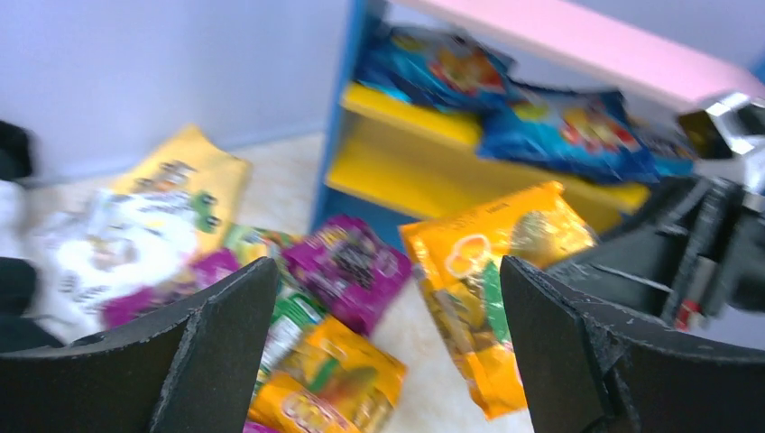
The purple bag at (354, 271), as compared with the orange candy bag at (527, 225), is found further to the left in the image.
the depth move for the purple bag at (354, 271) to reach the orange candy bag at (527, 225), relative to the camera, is closer
